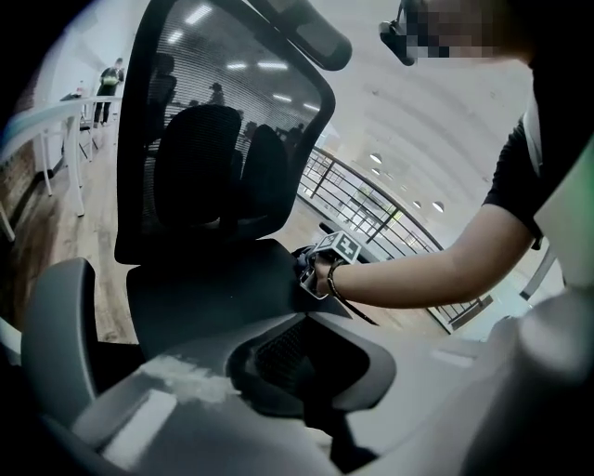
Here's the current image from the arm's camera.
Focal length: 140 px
Is it the case that the spot at pixel (x=375, y=230) lies farther from the camera than the spot at pixel (x=269, y=155)? Answer yes or no.
Answer:
Yes
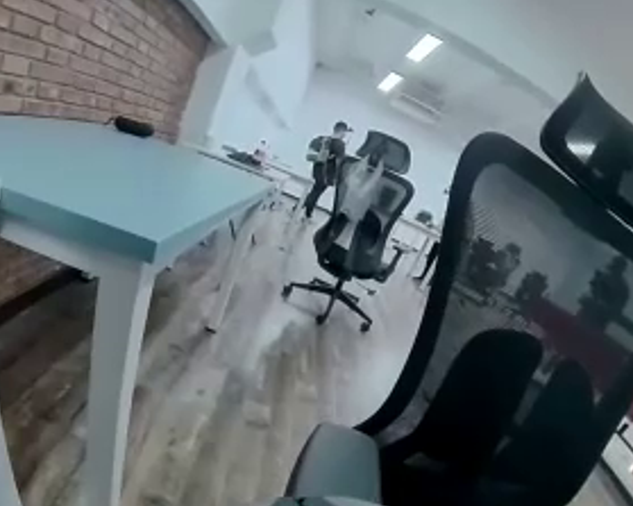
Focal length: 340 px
Is it the case that the spot at pixel (x=359, y=76) lies farther from the camera than the spot at pixel (x=536, y=491)? Answer yes or no.
Answer:
Yes
